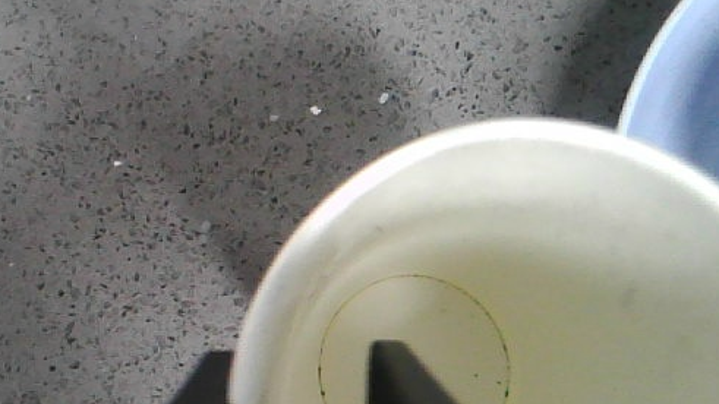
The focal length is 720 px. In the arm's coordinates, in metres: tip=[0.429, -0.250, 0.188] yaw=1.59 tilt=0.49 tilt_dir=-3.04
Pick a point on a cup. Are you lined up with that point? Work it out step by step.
Cup: pixel (552, 333)
Where the gripper would land: (302, 391)
Gap right in the picture: about 0.055 m
Gap up in the picture: about 0.008 m
Picture right, in the arm's axes = (cos(yaw), sin(yaw)) = (cos(1.59), sin(1.59)) = (-0.019, 1.000)
Picture up, in the arm's axes = (-sin(yaw), cos(yaw)) = (-1.000, -0.019)
Move = gap right * picture right + gap up * picture up = 0.055 * (-0.019, 1.000) + 0.008 * (-1.000, -0.019) = (-0.009, 0.055) m
Target = tip + move = (0.429, -0.250) + (-0.009, 0.055) = (0.420, -0.195) m
Distance to move = sqrt((-0.009)^2 + 0.055^2) = 0.056 m
Lined up (within 0.02 m)? 0.056 >= 0.02, so no
